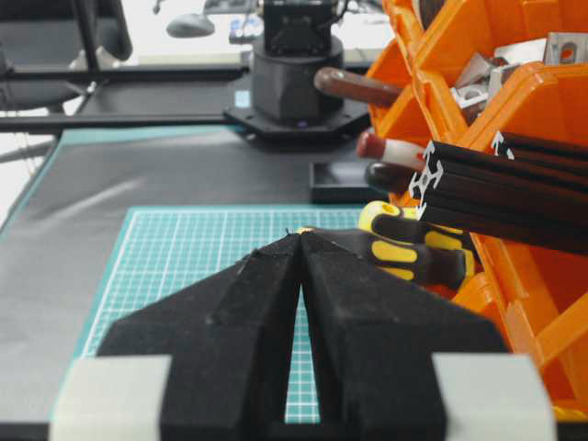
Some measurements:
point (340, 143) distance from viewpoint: 26.2 inches
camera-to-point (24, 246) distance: 21.2 inches
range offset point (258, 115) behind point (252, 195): 3.9 inches
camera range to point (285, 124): 26.4 inches
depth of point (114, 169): 25.0 inches
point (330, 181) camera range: 23.3 inches
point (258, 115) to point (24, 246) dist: 11.6 inches
